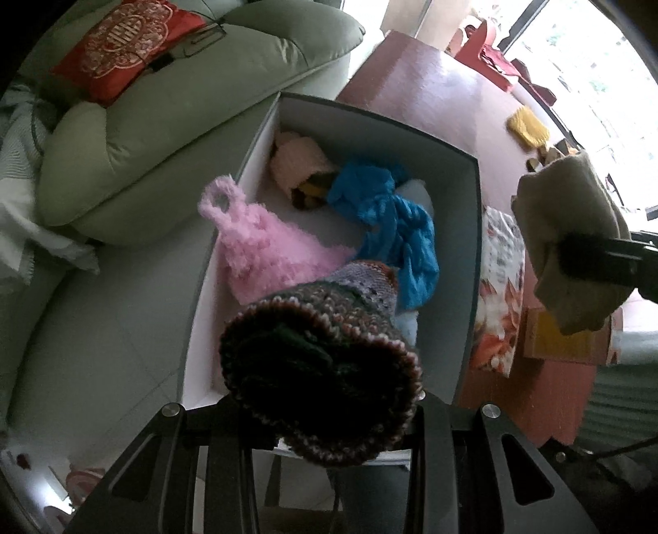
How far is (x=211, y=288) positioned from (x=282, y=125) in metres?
0.175

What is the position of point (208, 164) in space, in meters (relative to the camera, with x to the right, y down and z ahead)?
(-0.325, -0.306, 0.562)

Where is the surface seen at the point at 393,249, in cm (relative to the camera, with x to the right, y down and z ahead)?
(4.4, -2.2, 17.7)

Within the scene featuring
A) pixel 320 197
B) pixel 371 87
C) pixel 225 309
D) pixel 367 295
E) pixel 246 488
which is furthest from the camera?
pixel 371 87

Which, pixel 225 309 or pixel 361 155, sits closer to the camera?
pixel 225 309

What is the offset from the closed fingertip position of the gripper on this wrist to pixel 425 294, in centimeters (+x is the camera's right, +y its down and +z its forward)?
(6.8, -2.4, 4.6)

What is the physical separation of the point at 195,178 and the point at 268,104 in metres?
0.272

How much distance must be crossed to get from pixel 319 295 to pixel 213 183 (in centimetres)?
13.3

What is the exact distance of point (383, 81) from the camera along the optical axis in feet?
1.041

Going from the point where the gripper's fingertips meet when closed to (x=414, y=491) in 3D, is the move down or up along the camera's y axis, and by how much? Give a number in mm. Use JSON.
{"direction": "down", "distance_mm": 18}

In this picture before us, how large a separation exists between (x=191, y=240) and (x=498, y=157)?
2.888 feet

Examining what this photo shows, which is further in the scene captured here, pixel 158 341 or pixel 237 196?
pixel 158 341

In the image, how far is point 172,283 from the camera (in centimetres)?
73.1

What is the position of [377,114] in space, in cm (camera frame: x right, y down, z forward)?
(4.1, -14.6, 18.6)

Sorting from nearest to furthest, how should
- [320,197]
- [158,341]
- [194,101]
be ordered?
[320,197] → [194,101] → [158,341]

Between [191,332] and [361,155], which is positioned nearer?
[191,332]

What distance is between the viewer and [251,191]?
20.4 cm

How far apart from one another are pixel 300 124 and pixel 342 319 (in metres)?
0.231

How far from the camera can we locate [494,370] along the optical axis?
0.173m

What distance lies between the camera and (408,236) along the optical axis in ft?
0.574

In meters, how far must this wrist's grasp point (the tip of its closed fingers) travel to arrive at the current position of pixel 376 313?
0.070

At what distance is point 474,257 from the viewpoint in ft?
0.617

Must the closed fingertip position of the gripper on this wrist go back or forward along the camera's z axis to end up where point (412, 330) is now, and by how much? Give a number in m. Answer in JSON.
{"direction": "forward", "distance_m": 0.043}

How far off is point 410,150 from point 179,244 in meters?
0.798

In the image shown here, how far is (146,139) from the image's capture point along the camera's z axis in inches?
14.43

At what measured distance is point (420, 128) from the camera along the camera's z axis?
1.017 feet

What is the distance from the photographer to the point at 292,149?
216 millimetres
